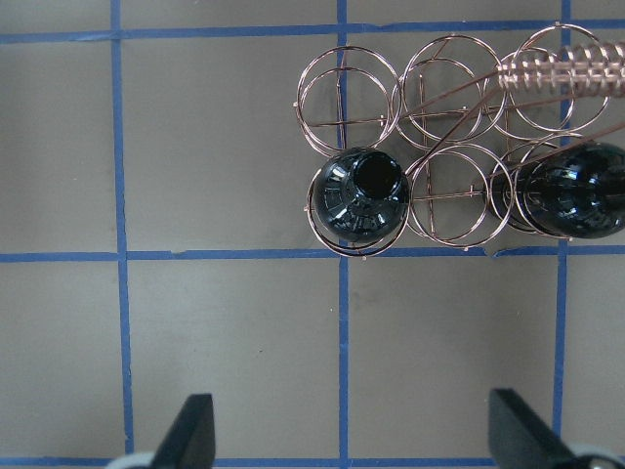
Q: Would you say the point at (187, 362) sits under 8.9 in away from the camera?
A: no
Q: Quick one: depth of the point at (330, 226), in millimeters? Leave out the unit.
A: 336
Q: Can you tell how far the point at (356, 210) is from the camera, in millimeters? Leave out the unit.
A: 314
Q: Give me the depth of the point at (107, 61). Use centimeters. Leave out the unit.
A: 48.6
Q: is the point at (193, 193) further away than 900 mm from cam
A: no
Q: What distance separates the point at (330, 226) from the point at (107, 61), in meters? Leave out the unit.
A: 0.333
